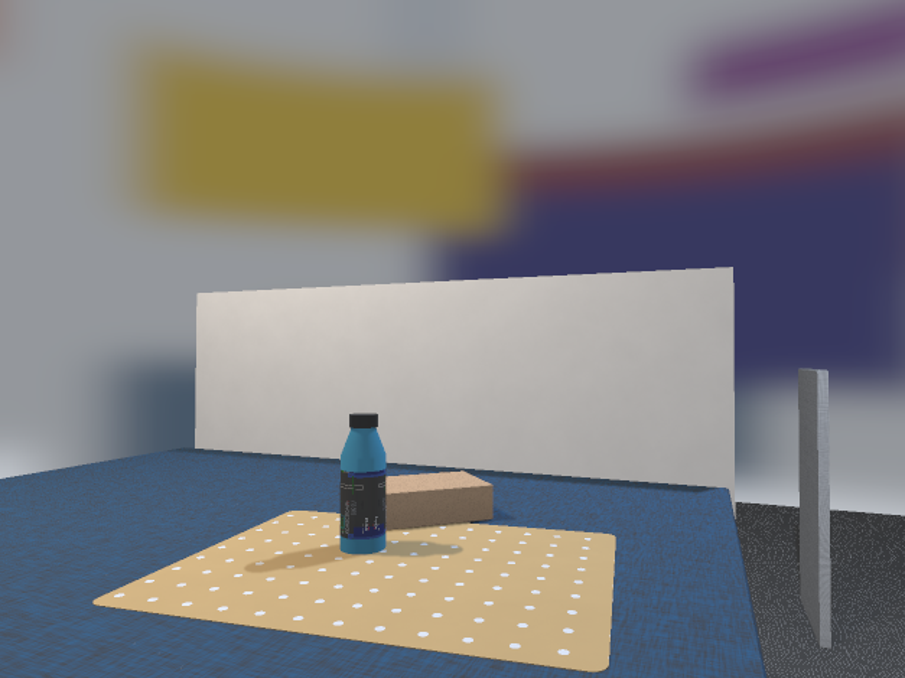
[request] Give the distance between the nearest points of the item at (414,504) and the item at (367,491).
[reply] 4.1cm.
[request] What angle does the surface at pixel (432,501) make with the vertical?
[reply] 0 degrees.
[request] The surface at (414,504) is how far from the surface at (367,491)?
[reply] 11.1cm.
